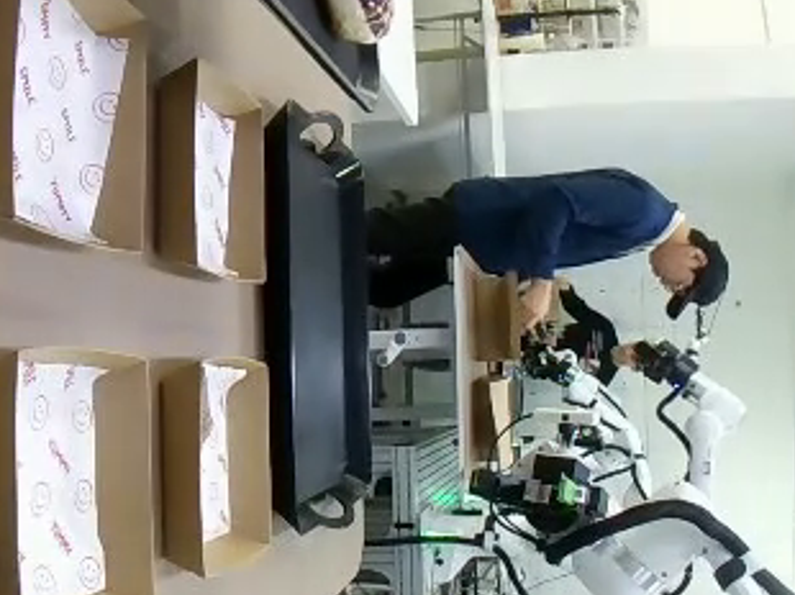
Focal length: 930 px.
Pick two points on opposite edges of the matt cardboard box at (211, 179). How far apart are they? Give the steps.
True span ≈ 15.3 cm
Endpoints: (211, 67), (211, 273)
Span in the image = 273 − 67 = 206 px
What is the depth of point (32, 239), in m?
0.47
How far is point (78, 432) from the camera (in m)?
0.51
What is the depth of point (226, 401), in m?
0.70
